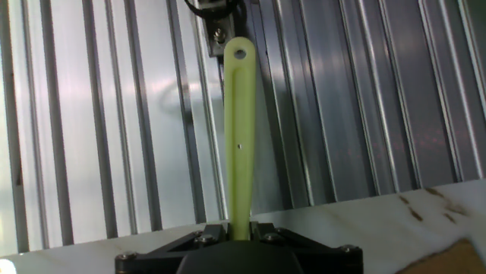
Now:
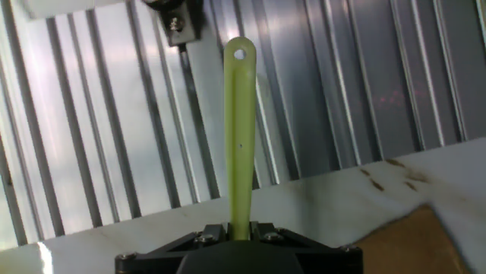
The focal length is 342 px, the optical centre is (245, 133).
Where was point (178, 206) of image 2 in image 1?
[203, 222]
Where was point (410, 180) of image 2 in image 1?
[449, 211]
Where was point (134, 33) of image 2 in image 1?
[175, 41]
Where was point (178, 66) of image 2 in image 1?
[217, 77]
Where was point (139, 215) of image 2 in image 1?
[159, 229]
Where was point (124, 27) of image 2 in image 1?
[165, 33]
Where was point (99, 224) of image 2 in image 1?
[114, 239]
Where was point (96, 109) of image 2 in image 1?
[125, 114]
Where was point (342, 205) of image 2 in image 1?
[380, 234]
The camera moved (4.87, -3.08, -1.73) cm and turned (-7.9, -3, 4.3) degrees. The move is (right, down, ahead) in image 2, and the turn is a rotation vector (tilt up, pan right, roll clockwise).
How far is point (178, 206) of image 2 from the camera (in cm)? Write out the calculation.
Same point in image 1: (203, 222)
Lens distortion: small
With the camera's turn undone = (203, 222) rotated by (7.9, 3, -4.3) degrees = (227, 175)
Disparity in x = 227 - 178 = 49 px
Pixels from centre = 227 - 245 = -18 px
Depth = (focal length * move right - pixels from centre * move ahead) / disparity = (342 * 4.87 - (-18) * (-1.73)) / 49 = (1665.54 - 31.14) / 49 = 1634.4 / 49 = 33.4 cm
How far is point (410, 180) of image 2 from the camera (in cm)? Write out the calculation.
Same point in image 1: (449, 211)
Lens distortion: small
With the camera's turn undone = (449, 211) rotated by (7.9, 3, -4.3) degrees = (474, 148)
Disparity in x = 474 - 410 = 64 px
Pixels from centre = 474 - 245 = 229 px
Depth = (focal length * move right - pixels from centre * move ahead) / disparity = (342 * 4.87 - 229 * (-1.73)) / 64 = (1665.54 - (-396.17)) / 64 = 2061.71 / 64 = 32.2 cm
